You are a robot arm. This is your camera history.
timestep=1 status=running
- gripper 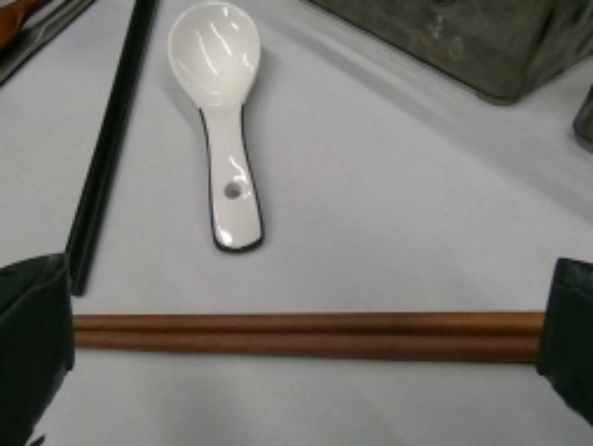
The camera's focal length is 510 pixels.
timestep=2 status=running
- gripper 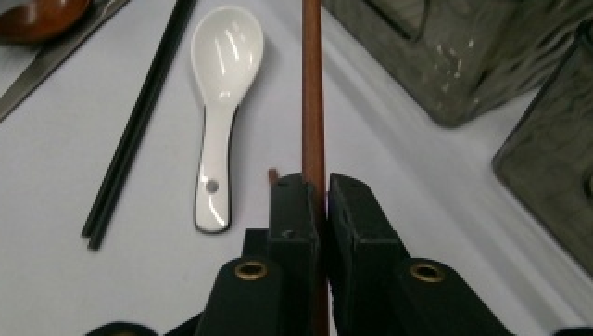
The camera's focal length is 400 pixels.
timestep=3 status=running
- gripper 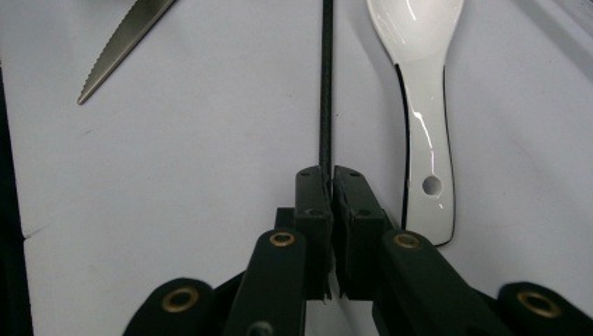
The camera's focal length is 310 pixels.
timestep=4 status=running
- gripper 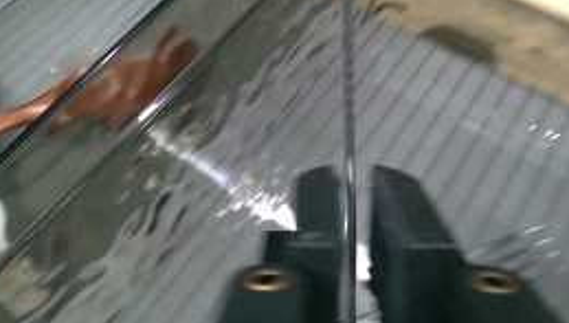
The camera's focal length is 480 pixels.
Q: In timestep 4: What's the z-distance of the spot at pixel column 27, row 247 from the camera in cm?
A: roughly 16.2 centimeters
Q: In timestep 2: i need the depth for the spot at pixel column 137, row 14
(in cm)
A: roughly 27.7 centimeters
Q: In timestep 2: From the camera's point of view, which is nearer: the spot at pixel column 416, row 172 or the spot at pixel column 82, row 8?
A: the spot at pixel column 416, row 172
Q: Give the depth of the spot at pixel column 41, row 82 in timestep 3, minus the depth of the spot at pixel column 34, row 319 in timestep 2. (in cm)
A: -2.2 centimeters
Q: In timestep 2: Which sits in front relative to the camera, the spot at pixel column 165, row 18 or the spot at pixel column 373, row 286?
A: the spot at pixel column 373, row 286
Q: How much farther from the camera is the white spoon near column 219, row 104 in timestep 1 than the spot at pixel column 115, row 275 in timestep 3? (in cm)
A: 9.5 centimeters
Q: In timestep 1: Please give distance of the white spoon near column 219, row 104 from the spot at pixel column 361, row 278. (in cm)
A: roughly 9.2 centimeters
